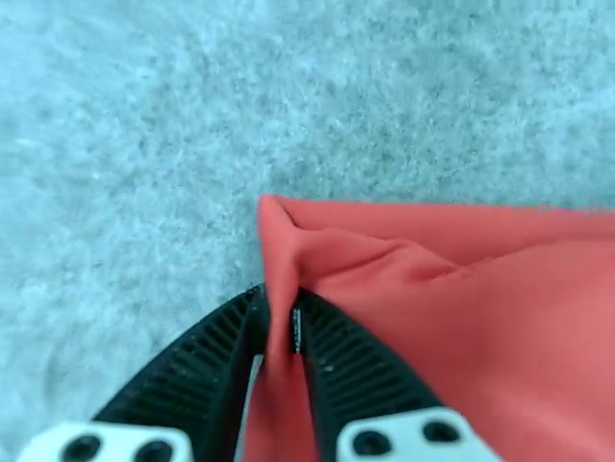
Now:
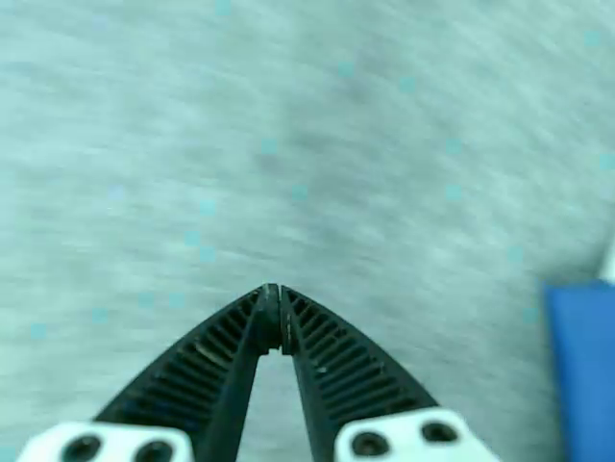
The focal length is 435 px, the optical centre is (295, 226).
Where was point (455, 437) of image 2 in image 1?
on the gripper
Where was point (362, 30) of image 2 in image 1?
out of view
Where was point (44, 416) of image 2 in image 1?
out of view
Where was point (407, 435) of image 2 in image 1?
on the gripper
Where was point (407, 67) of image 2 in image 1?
out of view
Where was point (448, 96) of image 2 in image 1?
out of view
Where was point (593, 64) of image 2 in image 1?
out of view
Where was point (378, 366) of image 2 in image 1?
on the gripper
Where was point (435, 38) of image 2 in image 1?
out of view
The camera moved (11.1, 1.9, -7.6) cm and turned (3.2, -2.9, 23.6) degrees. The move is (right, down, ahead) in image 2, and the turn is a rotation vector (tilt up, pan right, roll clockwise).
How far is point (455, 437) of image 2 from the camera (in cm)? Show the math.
Match in image 1: it moves with the camera, so can't triangulate
Depth by eye ≈ 7.4 cm
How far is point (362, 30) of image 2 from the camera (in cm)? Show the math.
Match in image 1: out of view, so can't triangulate
Depth by eye ≈ 22.3 cm
